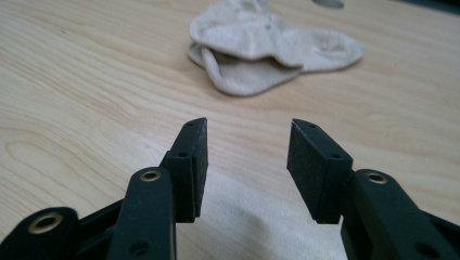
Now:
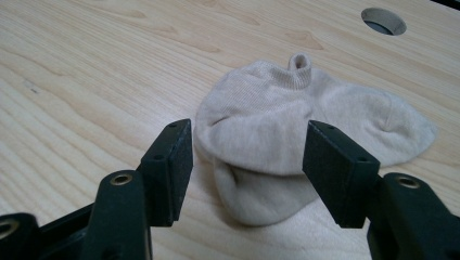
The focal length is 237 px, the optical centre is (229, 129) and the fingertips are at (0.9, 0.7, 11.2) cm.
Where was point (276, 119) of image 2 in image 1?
[245, 28]
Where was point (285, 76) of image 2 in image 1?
[250, 5]
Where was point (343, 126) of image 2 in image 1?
[296, 48]
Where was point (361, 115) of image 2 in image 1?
[311, 43]
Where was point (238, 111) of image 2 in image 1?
[217, 23]
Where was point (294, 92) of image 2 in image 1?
[257, 16]
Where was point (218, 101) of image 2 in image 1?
[203, 16]
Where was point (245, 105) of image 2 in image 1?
[222, 20]
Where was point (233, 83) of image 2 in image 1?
[214, 8]
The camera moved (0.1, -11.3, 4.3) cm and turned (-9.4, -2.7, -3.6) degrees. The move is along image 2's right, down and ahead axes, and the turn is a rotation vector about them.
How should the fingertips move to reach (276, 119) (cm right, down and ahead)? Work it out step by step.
In image 1: (245, 28)
Lens distortion: small
With the camera's turn undone = (245, 28) rotated by (9.4, 2.7, 3.6) degrees = (266, -21)
Shift in y = -21 - 119 = -140 px
Pixels from centre = -21 - 129 = -150 px
Depth = (focal length × move down - pixels from centre × move ahead) / shift = (237 × (-11.3) - (-150) × 4.3) / (-140) = (-2678.1 - (-645)) / (-140) = -2033.1 / (-140) = 14.5 cm
Right of the camera = (x - centre x) × depth / focal length = (276 - 229) × 14.5 / 237 = 2.9 cm
Down from the camera = (y - centre y) × depth / focal length = (119 - 129) × 14.5 / 237 = -0.6 cm
Offset = (right, down, depth) - fingertips = (2.9, -0.6, 14.5) - (0.9, 0.7, 11.2) = (2.0, -1.3, 3.3) cm
Between the fingers? no
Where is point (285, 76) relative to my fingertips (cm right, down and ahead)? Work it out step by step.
In image 1: (250, 5)
Lens distortion: small
With the camera's turn undone = (250, 5) rotated by (9.4, 2.7, 3.6) degrees = (274, -49)
Shift in y = -49 - 76 = -125 px
Pixels from centre = -49 - 129 = -178 px
Depth = (focal length × move down - pixels from centre × move ahead) / shift = (237 × (-11.3) - (-178) × 4.3) / (-125) = (-2678.1 - (-765.4)) / (-125) = -1912.7 / (-125) = 15.3 cm
Right of the camera = (x - centre x) × depth / focal length = (285 - 229) × 15.3 / 237 = 3.6 cm
Down from the camera = (y - centre y) × depth / focal length = (76 - 129) × 15.3 / 237 = -3.4 cm
Offset = (right, down, depth) - fingertips = (3.6, -3.4, 15.3) - (0.9, 0.7, 11.2) = (2.7, -4.1, 4.1) cm
Between the fingers? no
